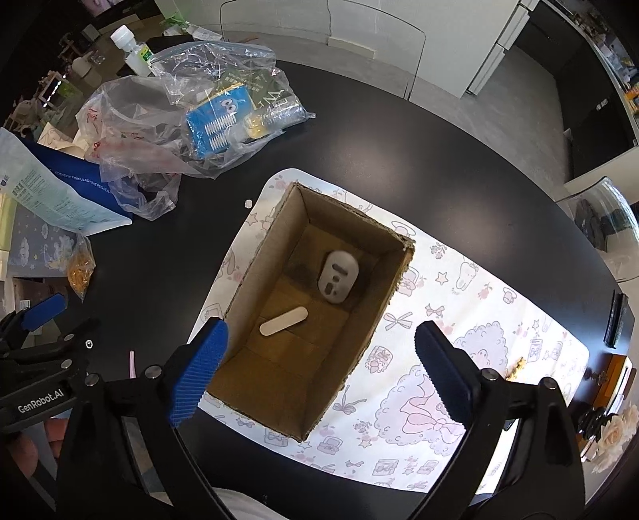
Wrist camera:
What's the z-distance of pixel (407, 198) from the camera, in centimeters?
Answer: 32.2 cm.
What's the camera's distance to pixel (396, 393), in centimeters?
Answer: 29.3 cm.
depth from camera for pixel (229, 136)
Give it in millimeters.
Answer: 314 mm.
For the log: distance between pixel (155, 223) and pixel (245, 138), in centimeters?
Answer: 20.3 cm.
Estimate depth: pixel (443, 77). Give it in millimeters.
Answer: 1037 mm.
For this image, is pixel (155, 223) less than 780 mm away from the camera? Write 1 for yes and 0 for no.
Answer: 1
